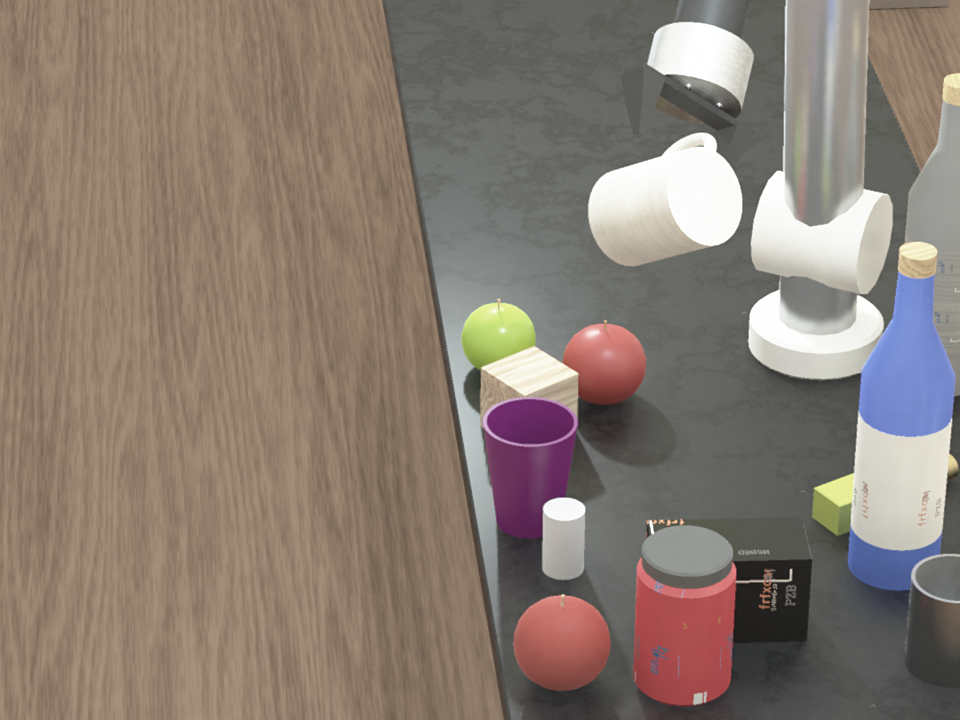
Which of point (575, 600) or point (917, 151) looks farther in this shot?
point (917, 151)

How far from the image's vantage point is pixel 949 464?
2.969 meters

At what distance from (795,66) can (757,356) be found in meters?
0.303

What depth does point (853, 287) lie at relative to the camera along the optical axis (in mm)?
3089

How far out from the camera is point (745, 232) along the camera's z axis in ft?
11.093

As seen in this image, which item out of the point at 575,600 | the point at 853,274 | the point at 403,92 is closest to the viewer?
the point at 575,600

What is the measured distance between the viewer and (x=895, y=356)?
2745mm

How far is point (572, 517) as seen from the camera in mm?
2824

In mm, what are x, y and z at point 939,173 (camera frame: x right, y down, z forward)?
(406, -165, 3015)

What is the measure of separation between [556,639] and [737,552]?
174 millimetres

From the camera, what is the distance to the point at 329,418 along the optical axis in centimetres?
433.6

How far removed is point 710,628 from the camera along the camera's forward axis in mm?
2656

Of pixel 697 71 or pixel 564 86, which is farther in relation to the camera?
pixel 564 86

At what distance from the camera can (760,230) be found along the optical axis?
10.161 ft

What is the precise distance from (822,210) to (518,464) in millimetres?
411

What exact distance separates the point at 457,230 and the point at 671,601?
2.700ft

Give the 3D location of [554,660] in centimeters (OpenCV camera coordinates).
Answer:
(5.8, 23.6, 267.3)
